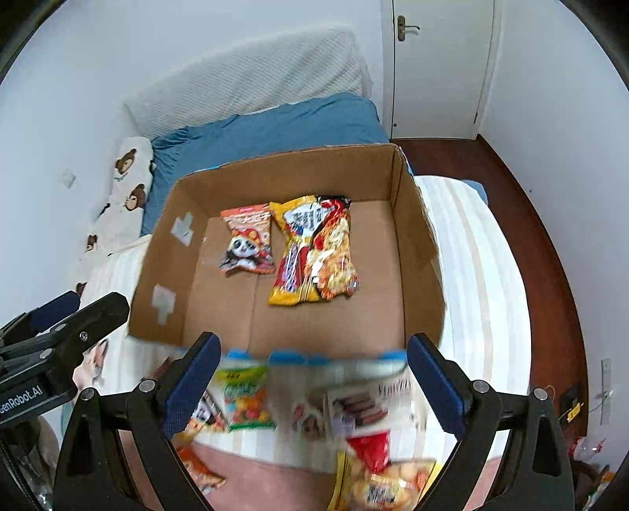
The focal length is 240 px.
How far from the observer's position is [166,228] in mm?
315

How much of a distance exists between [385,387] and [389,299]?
112 mm

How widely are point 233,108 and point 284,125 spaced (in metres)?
0.464

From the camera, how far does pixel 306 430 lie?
24.9cm

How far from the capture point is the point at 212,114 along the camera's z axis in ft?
4.158

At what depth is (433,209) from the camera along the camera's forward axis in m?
0.337

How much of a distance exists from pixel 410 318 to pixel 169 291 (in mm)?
330

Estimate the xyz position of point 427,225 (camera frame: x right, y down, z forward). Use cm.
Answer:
(11.3, -4.0, 21.8)

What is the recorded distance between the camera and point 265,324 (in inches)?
12.27

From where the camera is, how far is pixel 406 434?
0.225 metres

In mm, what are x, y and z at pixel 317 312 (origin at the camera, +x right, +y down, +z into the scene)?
(6, 58, 306)

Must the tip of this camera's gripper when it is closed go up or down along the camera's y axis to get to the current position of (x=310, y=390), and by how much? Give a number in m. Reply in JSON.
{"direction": "down", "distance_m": 0.114}

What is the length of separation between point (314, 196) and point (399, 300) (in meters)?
0.195

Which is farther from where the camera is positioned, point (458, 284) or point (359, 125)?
point (359, 125)

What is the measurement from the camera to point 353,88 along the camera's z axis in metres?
1.200

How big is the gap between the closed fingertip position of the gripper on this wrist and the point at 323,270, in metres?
0.170

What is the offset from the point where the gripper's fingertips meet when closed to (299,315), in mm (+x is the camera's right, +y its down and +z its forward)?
(-18, 26, 179)

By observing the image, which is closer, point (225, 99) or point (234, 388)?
point (234, 388)

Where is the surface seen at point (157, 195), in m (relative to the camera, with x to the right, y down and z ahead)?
(-0.808, -0.371, 1.041)

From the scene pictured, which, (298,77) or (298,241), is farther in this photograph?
(298,77)

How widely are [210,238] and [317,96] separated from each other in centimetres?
133.7

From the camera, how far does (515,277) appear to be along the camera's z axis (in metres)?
0.256

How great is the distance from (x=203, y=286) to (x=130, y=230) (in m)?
0.936

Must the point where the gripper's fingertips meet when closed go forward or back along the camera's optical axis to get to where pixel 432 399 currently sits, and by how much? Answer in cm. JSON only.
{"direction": "back", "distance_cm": 5.2}

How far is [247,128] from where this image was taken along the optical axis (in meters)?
1.177

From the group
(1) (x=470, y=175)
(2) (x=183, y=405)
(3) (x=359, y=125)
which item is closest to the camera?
(2) (x=183, y=405)

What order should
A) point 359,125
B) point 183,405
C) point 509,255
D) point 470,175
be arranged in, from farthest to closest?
1. point 470,175
2. point 359,125
3. point 509,255
4. point 183,405
